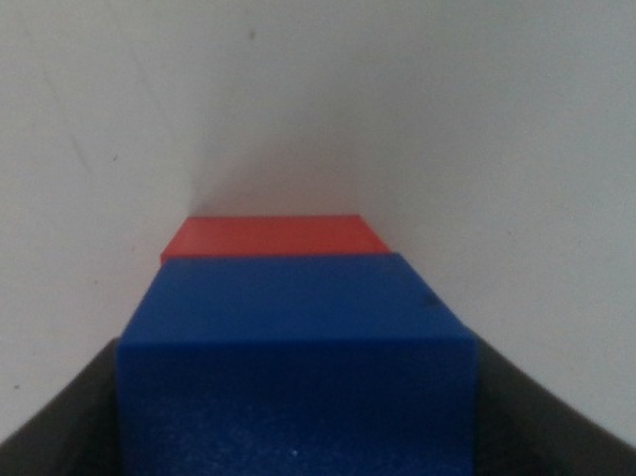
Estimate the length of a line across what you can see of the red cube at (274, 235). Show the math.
True size ≈ 5.4 cm
Edges: (171, 240), (374, 232)
Size in the image = √((374 − 171)² + (240 − 232)²) = 203 px
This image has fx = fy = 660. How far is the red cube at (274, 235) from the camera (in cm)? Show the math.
Distance = focal length × true size ÷ size in the image = 660 × 5.4 ÷ 203 = 17.6 cm
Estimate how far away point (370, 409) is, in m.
0.099
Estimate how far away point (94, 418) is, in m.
0.089
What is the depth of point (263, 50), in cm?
18.6
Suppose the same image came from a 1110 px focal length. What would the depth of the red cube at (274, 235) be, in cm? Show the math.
Distance = focal length × true size ÷ size in the image = 1110 × 5.4 ÷ 203 = 29.5 cm
